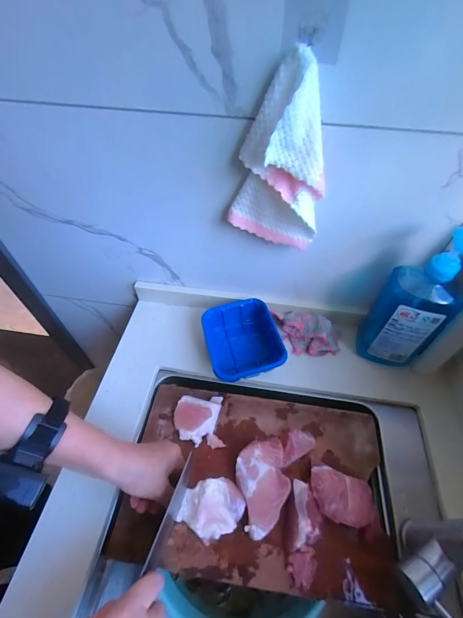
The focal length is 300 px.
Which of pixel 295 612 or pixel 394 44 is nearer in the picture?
pixel 394 44

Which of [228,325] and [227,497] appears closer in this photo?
[227,497]

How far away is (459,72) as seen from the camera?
1.319 ft

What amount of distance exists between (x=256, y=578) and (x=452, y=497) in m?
0.304

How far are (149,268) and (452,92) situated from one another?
1.826ft

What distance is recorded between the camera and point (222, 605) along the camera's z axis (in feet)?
1.491

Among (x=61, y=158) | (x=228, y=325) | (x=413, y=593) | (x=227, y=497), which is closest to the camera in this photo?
(x=413, y=593)

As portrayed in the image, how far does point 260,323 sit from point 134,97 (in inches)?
15.17

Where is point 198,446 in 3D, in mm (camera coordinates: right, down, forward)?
(-52, 216, 464)

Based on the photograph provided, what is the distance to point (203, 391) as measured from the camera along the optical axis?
52.4cm

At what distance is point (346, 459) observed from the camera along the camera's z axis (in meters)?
0.456

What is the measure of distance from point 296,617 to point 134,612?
0.279 meters

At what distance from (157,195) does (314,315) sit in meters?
0.351

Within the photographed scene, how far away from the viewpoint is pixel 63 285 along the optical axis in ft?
2.179

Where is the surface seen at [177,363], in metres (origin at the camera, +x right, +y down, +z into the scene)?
(-0.098, 0.099, 0.537)

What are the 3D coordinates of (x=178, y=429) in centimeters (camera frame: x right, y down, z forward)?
(-8.5, 19.1, 47.0)

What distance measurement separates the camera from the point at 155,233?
0.564 m

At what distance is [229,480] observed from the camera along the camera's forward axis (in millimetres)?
429

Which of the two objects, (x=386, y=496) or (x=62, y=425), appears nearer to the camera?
(x=62, y=425)

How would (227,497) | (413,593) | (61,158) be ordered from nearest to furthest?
1. (413,593)
2. (227,497)
3. (61,158)

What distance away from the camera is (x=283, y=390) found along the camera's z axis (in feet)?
1.717

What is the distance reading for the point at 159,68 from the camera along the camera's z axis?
0.322 m

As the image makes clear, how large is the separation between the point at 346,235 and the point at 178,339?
35.2cm
